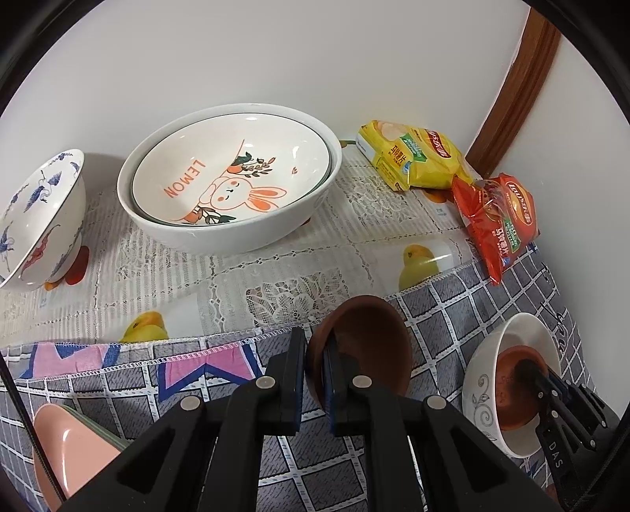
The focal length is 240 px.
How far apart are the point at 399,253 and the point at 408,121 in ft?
0.903

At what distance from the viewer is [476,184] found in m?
0.222

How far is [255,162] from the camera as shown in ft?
0.800

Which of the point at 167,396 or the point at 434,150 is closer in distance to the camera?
the point at 167,396

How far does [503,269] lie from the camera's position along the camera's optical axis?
20.8 centimetres

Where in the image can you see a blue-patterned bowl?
(39, 221)

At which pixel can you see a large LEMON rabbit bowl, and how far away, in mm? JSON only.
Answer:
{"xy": [232, 197], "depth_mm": 215}

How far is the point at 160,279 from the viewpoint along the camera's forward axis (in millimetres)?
178

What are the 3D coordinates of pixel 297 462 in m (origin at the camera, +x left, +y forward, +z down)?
(0.009, 0.127, 0.127)

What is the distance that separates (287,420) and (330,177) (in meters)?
0.150

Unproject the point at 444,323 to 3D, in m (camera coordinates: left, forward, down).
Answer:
(-0.120, 0.192, 0.045)

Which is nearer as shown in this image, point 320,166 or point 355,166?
point 320,166

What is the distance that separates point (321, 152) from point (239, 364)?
18.8cm

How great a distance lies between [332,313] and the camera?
4.41 inches

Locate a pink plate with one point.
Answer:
(67,448)

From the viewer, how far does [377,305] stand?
12.5 centimetres

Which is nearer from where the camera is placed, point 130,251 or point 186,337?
point 186,337

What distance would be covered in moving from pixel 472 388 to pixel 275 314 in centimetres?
15.9

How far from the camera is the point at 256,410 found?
65 millimetres

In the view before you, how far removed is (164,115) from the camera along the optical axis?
0.198 m
